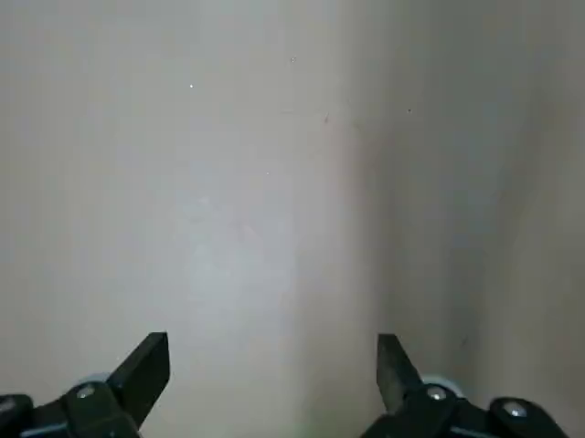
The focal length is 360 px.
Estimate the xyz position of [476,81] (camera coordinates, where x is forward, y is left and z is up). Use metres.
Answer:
(0.525, -0.273, 0.213)

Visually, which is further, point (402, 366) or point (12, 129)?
point (12, 129)

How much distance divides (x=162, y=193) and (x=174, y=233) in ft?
0.22

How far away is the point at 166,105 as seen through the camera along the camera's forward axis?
0.54m

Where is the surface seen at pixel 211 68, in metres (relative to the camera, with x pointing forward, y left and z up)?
(0.534, 0.125, 0.235)

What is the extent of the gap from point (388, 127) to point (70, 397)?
0.53m

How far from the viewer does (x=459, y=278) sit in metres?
0.58

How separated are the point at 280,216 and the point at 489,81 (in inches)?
14.78

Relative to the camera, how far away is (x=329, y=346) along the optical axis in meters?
0.60

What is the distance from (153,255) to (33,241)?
0.668 feet

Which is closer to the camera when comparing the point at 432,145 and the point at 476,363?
the point at 432,145

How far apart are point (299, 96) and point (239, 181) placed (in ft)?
0.52

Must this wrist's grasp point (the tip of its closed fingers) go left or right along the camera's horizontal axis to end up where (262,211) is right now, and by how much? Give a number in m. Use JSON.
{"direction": "left", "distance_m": 0.042}

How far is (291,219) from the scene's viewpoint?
56.9cm

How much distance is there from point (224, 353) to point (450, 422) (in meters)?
0.58

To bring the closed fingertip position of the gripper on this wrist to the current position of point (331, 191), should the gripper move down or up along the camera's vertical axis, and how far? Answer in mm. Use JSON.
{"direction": "up", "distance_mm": 103}

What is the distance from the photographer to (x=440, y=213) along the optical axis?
560mm

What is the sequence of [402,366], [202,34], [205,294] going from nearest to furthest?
1. [402,366]
2. [202,34]
3. [205,294]

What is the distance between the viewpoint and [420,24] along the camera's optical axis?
515 mm

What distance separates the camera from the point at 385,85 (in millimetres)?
530

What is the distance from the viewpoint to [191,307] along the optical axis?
0.60m

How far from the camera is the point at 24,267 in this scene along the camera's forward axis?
23.45 inches

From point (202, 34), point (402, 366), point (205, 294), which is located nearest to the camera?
point (402, 366)

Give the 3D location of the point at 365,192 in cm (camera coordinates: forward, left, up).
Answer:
(55.8, -11.2, 4.9)

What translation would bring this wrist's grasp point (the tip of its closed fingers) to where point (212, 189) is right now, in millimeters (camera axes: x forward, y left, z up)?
(409, 121, 106)

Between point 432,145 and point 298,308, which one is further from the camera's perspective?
point 298,308

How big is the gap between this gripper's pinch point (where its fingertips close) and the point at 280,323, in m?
0.46
